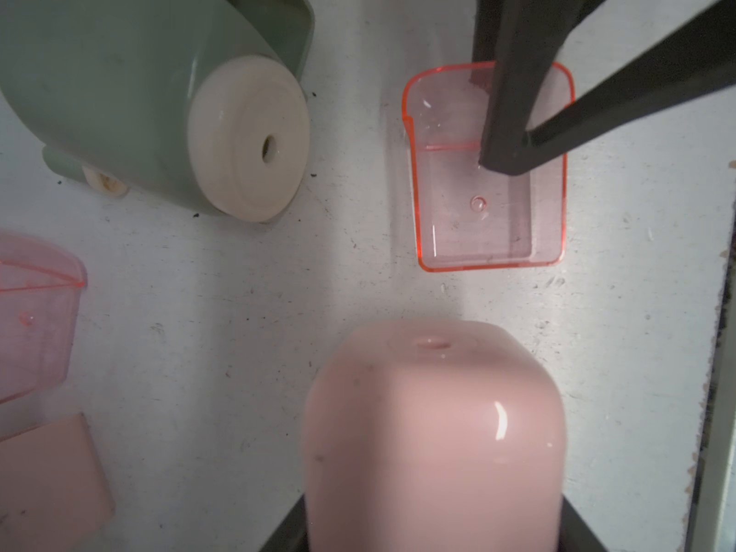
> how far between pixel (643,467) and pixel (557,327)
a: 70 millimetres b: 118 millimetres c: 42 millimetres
a
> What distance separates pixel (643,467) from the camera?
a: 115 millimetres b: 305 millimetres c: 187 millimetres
a
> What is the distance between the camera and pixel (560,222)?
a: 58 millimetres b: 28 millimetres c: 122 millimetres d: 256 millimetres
c
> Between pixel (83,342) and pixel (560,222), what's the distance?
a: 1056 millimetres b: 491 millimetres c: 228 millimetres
c
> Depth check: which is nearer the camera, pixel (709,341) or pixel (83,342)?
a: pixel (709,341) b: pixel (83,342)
a
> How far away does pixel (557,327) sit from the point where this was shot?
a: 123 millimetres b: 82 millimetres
a
